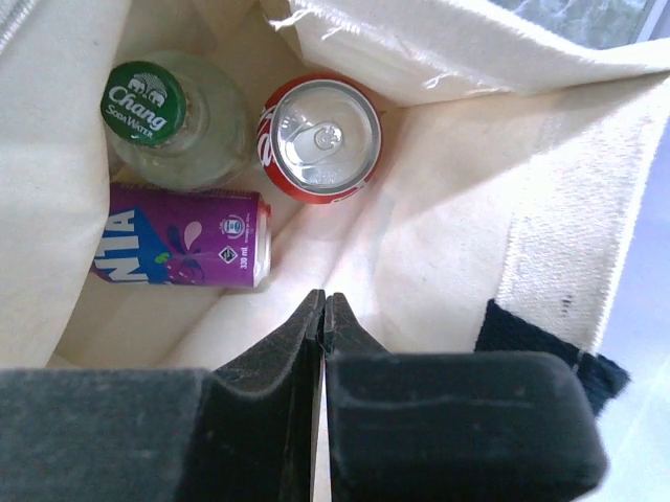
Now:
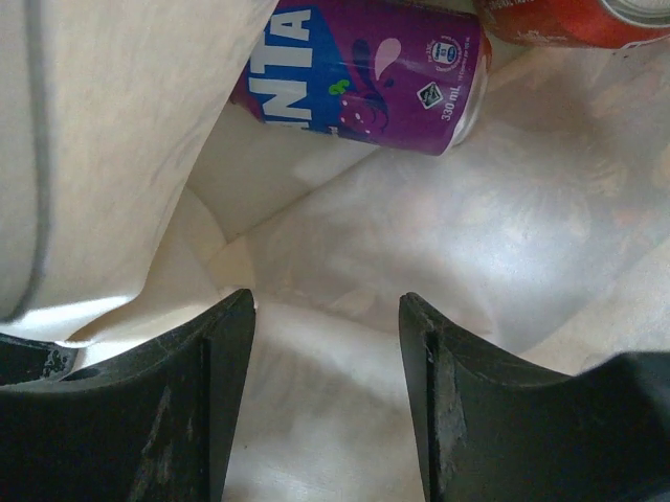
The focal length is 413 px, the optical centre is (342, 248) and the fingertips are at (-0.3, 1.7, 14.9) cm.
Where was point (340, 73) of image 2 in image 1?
[160, 249]
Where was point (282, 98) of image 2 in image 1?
[122, 269]
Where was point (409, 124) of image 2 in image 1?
[221, 273]
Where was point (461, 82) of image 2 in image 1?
[247, 243]
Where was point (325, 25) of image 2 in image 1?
[145, 219]
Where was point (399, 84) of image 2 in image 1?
[204, 250]
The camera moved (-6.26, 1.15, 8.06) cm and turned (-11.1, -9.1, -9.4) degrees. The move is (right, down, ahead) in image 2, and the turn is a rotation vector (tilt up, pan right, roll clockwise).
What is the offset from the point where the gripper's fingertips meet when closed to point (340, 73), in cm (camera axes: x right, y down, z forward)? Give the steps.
Same point in image 1: (160, 249)
Lens distortion: small
Corrected for the turn = (160, 249) rotated by (11.1, 9.1, 9.4) degrees = (239, 146)
Parallax in x = 239 − 340 = -101 px
Pixels from centre = 239 − 342 = -103 px
Depth = (focal length × move right − pixels from centre × move ahead) / parallax = (413 × (-6.26) − (-103) × 8.06) / (-101) = (-2585.38 − (-830.18)) / (-101) = -1755.2 / (-101) = 17.4 cm
Right of the camera = (x − centre x) × depth / focal length = (340 − 342) × 17.4 / 413 = -0.1 cm
Down from the camera = (y − centre y) × depth / focal length = (73 − 248) × 17.4 / 413 = -7.4 cm
From the fingertips = (right, down, depth) − fingertips = (-0.1, -7.4, 17.4) − (-0.3, 1.7, 14.9) = (0.2, -9.1, 2.5) cm
Would the fingertips close on that exact spot? no
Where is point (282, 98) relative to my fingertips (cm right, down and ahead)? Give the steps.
Same point in image 1: (122, 269)
Lens distortion: small
Corrected for the turn = (122, 269) rotated by (11.1, 9.1, 9.4) degrees = (203, 161)
Parallax in x = 203 − 282 = -79 px
Pixels from centre = 203 − 342 = -139 px
Depth = (focal length × move right − pixels from centre × move ahead) / parallax = (413 × (-6.26) − (-139) × 8.06) / (-79) = (-2585.38 − (-1120.34)) / (-79) = -1465.04 / (-79) = 18.5 cm
Right of the camera = (x − centre x) × depth / focal length = (282 − 342) × 18.5 / 413 = -2.7 cm
Down from the camera = (y − centre y) × depth / focal length = (98 − 248) × 18.5 / 413 = -6.7 cm
From the fingertips = (right, down, depth) − fingertips = (-2.7, -6.7, 18.5) − (-0.3, 1.7, 14.9) = (-2.4, -8.4, 3.6) cm
Would the fingertips close on that exact spot? no
